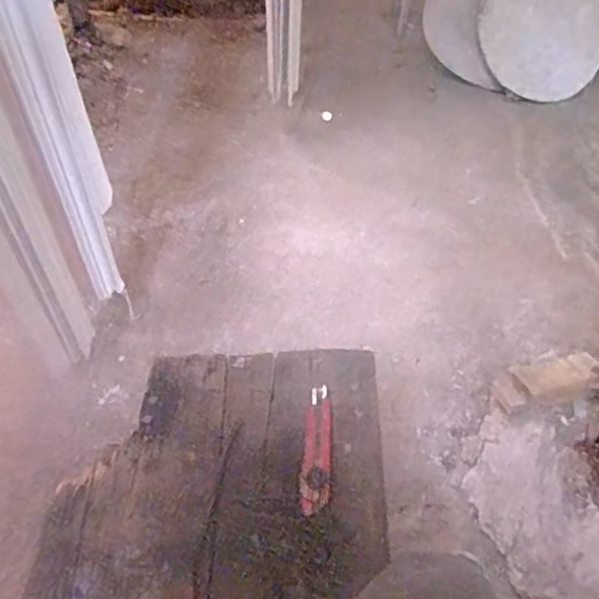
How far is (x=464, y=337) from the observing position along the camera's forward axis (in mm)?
1356

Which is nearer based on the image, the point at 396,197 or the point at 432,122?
the point at 396,197

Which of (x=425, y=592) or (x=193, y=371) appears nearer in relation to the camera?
(x=425, y=592)

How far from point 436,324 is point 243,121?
0.961 m

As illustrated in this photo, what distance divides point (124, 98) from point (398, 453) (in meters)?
1.430

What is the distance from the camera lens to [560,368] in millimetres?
1145

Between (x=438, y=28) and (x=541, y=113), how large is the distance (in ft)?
1.500

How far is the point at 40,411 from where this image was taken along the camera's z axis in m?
1.210

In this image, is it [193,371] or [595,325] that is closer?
[193,371]

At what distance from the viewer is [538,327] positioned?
1349 millimetres

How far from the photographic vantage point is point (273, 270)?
148.4 cm

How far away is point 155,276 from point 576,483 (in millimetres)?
1021

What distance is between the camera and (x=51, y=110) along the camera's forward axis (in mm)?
1022

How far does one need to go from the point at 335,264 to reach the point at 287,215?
20.7 centimetres

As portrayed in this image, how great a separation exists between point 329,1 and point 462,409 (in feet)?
5.810

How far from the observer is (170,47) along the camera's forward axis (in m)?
2.153

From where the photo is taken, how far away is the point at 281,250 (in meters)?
1.526

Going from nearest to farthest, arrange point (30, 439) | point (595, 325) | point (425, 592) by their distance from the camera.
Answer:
point (425, 592) < point (30, 439) < point (595, 325)

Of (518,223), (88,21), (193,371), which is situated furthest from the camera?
(88,21)

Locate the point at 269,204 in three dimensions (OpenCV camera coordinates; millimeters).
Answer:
(-84, -262, 1634)

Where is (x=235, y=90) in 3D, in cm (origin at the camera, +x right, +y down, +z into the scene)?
(-21.8, -71.3, 201.5)

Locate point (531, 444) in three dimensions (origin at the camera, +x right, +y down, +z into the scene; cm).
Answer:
(44.3, 27.8, 112.8)

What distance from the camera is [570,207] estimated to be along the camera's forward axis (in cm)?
164.5
